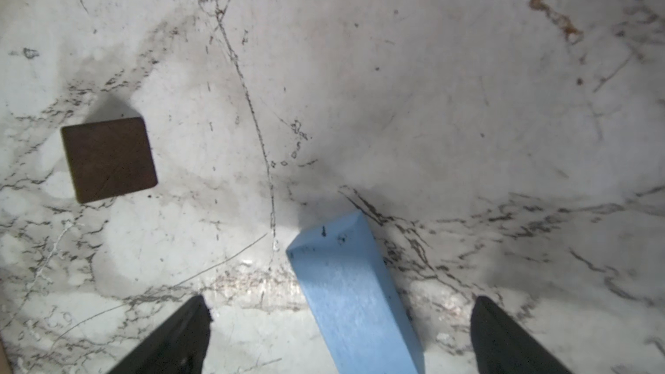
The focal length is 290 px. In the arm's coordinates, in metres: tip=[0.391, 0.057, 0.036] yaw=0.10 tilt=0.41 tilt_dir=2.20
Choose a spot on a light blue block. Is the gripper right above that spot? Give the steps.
Light blue block: pixel (358, 309)
Where the gripper would land: (343, 298)
Error right in the picture ≈ 0.006 m
Error up in the picture ≈ -0.004 m
Picture right, in the arm's axes = (cos(yaw), sin(yaw)) = (cos(0.10), sin(0.10)) = (0.995, 0.100)
Picture up, in the arm's axes = (-sin(yaw), cos(yaw)) = (-0.100, 0.995)
Move = error right × picture right + error up × picture up = 0.006 × (0.995, 0.100) + (-0.004) × (-0.100, 0.995) = (0.006, -0.003) m
Goal = tip + move = (0.391, 0.057) + (0.006, -0.003) = (0.397, 0.054) m
Length of the move = √(0.006² + (-0.003)²) = 0.007 m
Lined up (within 0.02 m)? 0.007 < 0.02, so yes
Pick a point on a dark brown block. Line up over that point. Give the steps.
Dark brown block: pixel (109, 152)
Where the gripper would land: (343, 298)
Error right in the picture ≈ -0.099 m
Error up in the picture ≈ 0.045 m
Picture right, in the arm's axes = (cos(yaw), sin(yaw)) = (cos(0.10), sin(0.10)) = (0.995, 0.100)
Picture up, in the arm's axes = (-sin(yaw), cos(yaw)) = (-0.100, 0.995)
Move = error right × picture right + error up × picture up = -0.099 × (0.995, 0.100) + 0.045 × (-0.100, 0.995) = (-0.103, 0.035) m
Goal = tip + move = (0.391, 0.057) + (-0.103, 0.035) = (0.288, 0.092) m
Length of the move = √((-0.103)² + 0.035²) = 0.109 m
Already lined up (within 0.02 m)? 0.109 ≥ 0.02, so no
